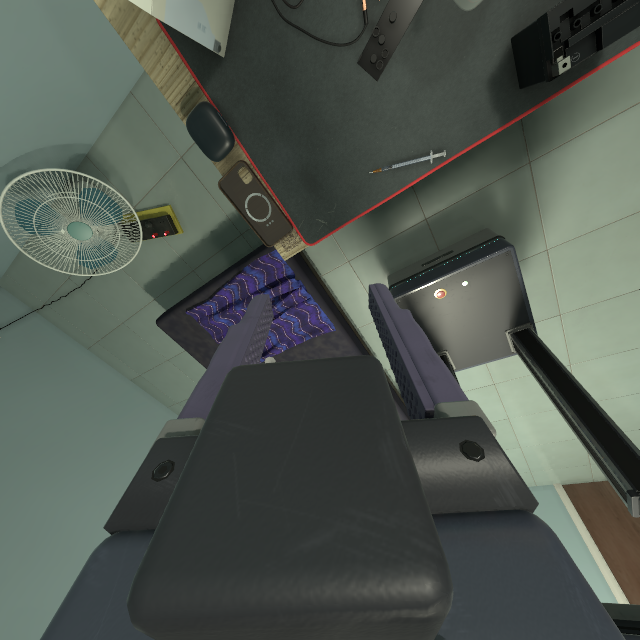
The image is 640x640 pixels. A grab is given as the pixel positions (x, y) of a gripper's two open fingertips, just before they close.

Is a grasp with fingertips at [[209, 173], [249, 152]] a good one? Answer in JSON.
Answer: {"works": false, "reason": "slips"}

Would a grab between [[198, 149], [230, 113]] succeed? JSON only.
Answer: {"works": true}

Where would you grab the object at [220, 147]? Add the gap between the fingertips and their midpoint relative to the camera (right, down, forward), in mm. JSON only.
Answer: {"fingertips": [[192, 107], [234, 156]], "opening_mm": 89, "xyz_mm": [-179, -315, 429]}

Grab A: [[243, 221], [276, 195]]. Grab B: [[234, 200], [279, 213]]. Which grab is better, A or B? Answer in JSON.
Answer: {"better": "A", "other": "too_narrow"}

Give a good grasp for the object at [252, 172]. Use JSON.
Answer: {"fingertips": [[242, 220], [274, 192]]}

